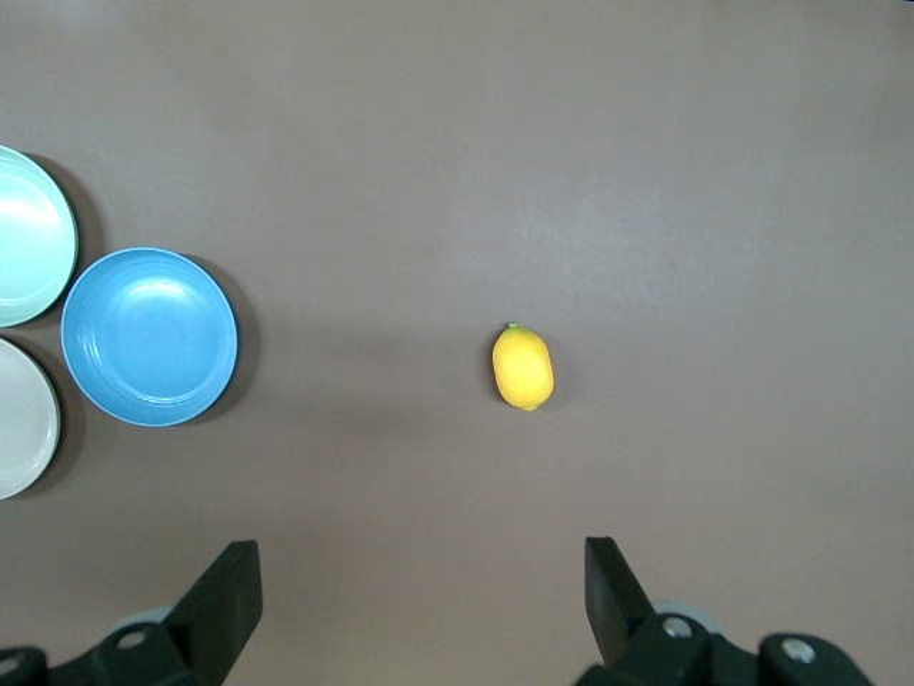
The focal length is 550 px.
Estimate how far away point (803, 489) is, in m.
0.612
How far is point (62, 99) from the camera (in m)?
0.601
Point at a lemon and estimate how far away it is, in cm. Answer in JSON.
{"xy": [521, 365], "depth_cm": 54.4}
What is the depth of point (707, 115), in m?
0.576
